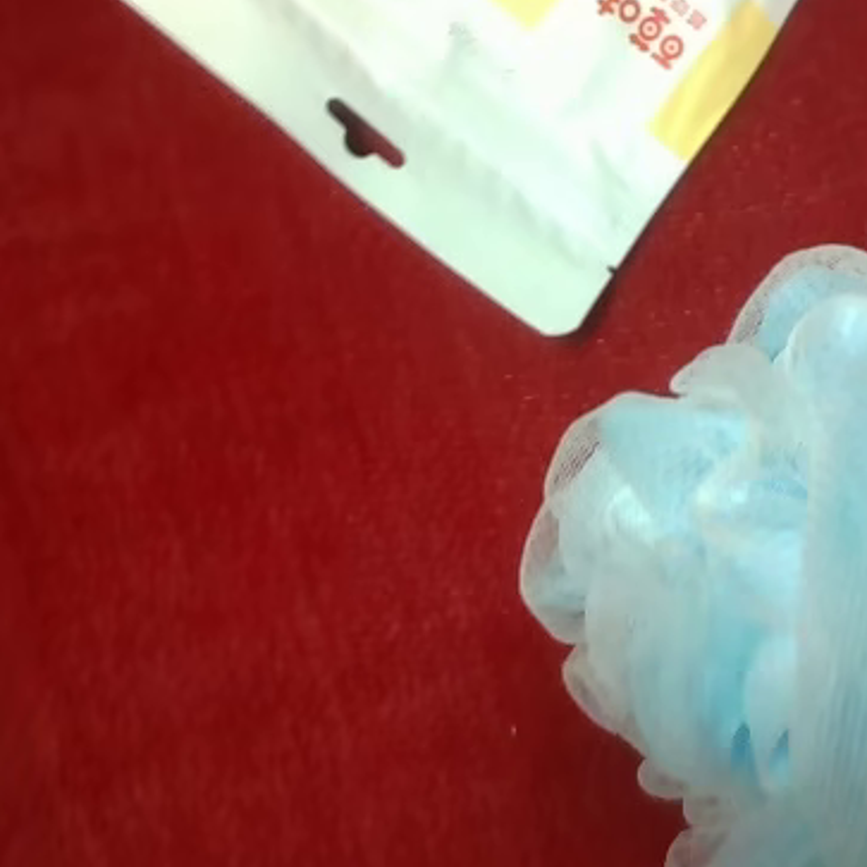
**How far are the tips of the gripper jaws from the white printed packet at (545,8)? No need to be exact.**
Approximately 256 millimeters

